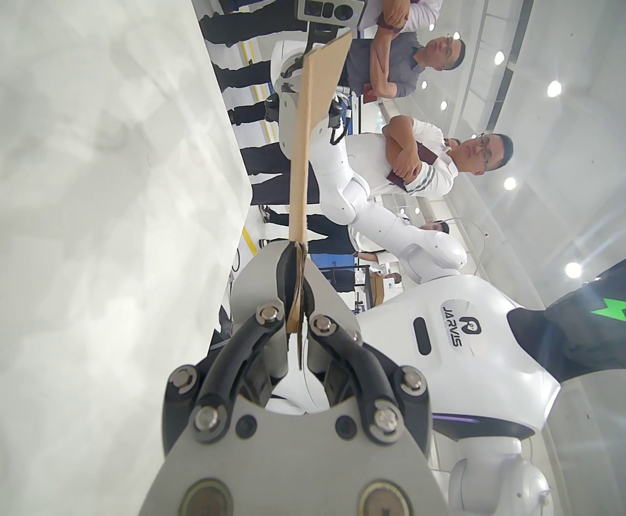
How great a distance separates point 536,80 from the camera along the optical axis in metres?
2.54

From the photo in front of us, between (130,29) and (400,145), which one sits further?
(400,145)

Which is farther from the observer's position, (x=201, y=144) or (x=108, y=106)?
(x=201, y=144)

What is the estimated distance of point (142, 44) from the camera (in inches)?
11.83

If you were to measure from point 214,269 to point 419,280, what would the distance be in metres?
0.50

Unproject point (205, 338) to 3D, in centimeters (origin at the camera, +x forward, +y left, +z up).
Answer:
(43.9, 17.8, -14.4)

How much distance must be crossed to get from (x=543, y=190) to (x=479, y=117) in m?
1.70

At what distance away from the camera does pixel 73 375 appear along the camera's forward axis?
203 mm

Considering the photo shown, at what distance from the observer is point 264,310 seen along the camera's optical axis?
8.8 centimetres

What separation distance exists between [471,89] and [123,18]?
5.28 m

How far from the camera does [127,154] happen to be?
0.924 ft

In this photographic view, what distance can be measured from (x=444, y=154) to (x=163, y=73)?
3.790 feet

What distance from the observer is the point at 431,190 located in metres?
1.08

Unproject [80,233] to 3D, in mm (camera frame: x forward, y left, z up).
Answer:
(222, 218, 28)

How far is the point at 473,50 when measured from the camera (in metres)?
3.38

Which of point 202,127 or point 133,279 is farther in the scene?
point 202,127

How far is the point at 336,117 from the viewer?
10.25 inches
